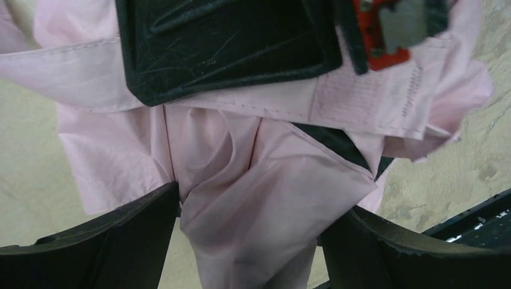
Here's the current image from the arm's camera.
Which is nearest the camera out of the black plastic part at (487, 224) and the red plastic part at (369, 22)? The red plastic part
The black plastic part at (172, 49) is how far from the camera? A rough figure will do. 3 inches
